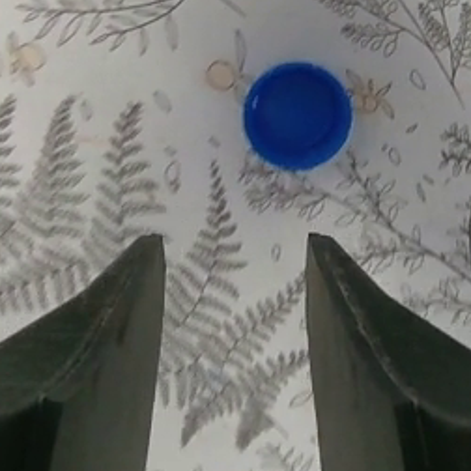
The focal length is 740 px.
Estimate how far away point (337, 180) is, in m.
0.22
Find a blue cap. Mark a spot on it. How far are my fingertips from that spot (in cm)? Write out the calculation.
Where the fingertips would meet: pixel (234, 250), depth ~ 14.9 cm
Blue cap: pixel (298, 105), depth ~ 20.8 cm
Forward = object depth - fingertip depth = 20.8 - 14.9 = 5.9 cm
Right of the fingertips ~ 1.7 cm
Down from the fingertips ~ -3.3 cm
Distance = sqrt(forward**2 + right**2 + down**2) = sqrt(5.9**2 + 1.7**2 + (-3.3)**2) = 7.0 cm
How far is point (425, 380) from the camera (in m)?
0.08
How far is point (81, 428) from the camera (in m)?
0.07
